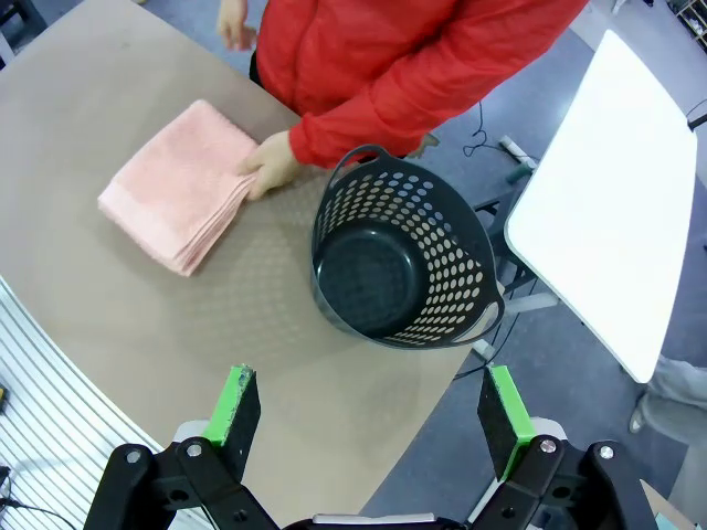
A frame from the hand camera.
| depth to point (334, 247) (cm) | 67.9 |
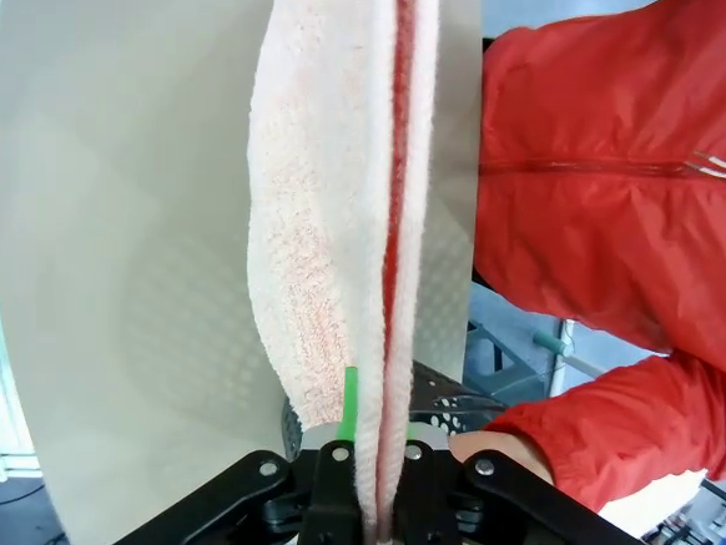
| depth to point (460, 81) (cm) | 53.7 |
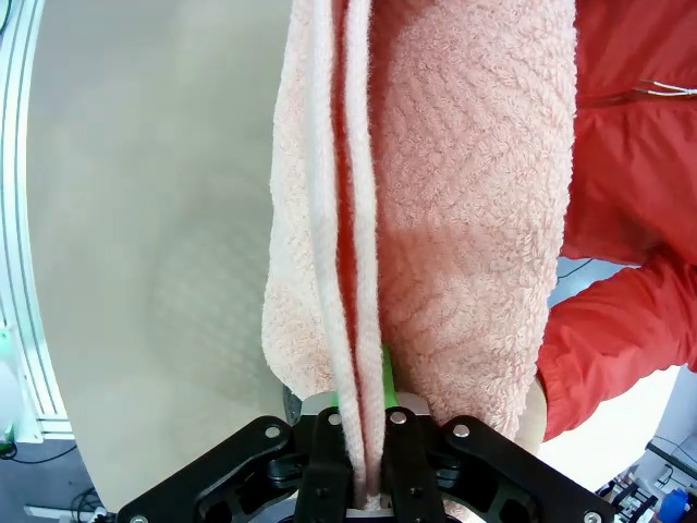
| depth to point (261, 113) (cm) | 45.6 |
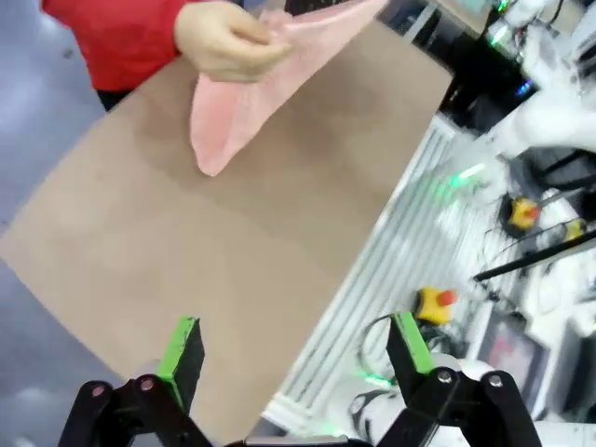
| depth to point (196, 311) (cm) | 56.0 |
